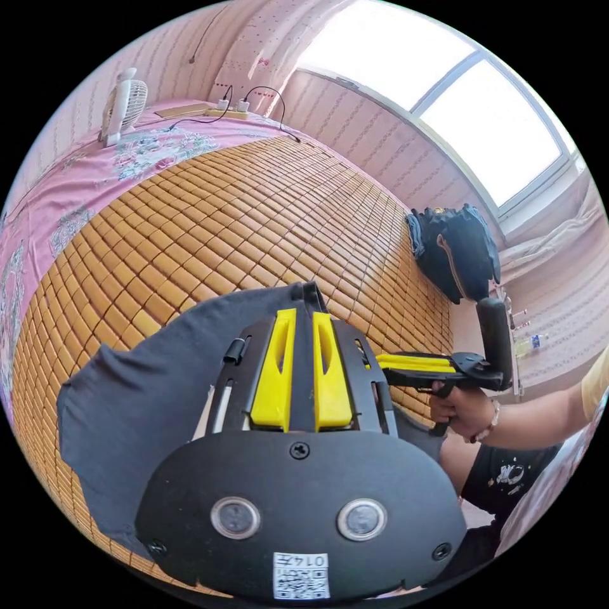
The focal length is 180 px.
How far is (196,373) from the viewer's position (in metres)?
0.159

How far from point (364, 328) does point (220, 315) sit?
21.0 centimetres

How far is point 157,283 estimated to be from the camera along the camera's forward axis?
173mm

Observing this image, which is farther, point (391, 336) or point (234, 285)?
point (391, 336)

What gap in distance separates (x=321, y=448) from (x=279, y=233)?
0.967 feet

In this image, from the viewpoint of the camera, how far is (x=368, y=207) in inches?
18.38

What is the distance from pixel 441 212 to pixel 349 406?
532 millimetres

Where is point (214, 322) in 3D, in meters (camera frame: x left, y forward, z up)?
(0.103, 0.186, -0.013)

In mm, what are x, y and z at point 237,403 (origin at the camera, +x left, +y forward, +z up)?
(27, 63, -37)

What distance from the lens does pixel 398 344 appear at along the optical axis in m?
0.298

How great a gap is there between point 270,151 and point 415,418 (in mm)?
738

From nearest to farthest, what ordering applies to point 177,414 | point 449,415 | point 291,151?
point 177,414, point 449,415, point 291,151

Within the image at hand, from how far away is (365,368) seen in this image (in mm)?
80

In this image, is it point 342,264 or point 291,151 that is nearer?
point 342,264

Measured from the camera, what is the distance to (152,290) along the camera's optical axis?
16.8 cm

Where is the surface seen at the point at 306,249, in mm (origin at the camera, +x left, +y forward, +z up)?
(-1, 291, 102)

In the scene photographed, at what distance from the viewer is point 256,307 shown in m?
0.216

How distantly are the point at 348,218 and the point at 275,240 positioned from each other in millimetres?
219

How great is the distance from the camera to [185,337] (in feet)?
0.545

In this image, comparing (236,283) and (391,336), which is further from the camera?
(391,336)

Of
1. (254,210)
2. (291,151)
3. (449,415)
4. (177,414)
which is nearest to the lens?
(177,414)

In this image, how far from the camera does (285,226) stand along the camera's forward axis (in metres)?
0.292

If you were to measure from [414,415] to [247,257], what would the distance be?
0.388 m
